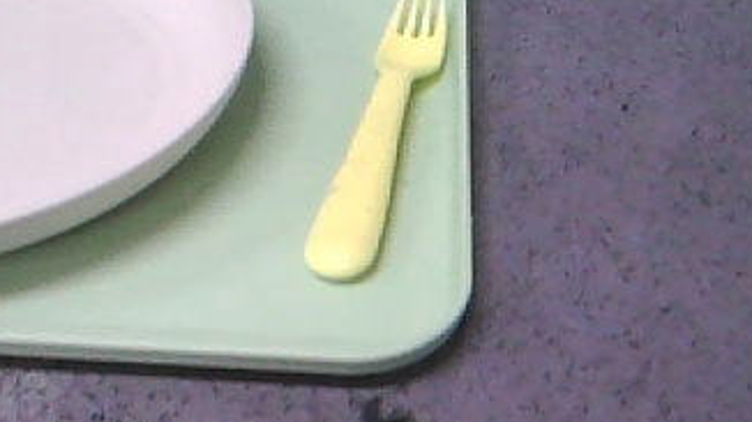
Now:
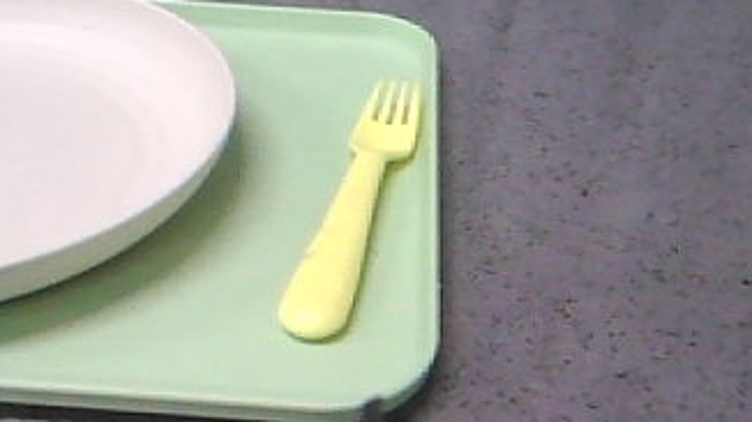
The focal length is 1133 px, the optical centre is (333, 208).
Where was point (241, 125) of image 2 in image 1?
[260, 41]
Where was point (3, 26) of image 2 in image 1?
out of view
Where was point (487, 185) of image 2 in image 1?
[522, 100]
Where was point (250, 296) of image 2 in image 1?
[277, 232]
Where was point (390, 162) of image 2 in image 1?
[418, 80]
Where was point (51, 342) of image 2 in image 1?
[74, 287]
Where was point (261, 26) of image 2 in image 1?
out of view
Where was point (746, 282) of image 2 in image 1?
out of view
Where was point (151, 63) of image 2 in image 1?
out of view
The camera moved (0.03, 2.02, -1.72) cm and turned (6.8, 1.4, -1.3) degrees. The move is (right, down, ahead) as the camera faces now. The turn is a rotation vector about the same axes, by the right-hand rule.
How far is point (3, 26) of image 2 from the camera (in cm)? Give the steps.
Same point in image 1: out of view, so can't triangulate
Depth by eye ≈ 49.5 cm
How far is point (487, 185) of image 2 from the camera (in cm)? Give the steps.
Same point in image 1: (522, 100)
Lens distortion: small
With the camera's turn undone = (522, 100) rotated by (-6.8, -1.4, 1.3) degrees = (494, 239)
Parallax in y = 239 − 185 = 54 px
Pixels from centre = 239 − 208 = 31 px
Depth = (focal length × move down − pixels from centre × move ahead) / parallax = (1133 × 2.02 − 31 × (-1.72)) / 54 = (2288.66 − (-53.32)) / 54 = 2341.98 / 54 = 43.4 cm
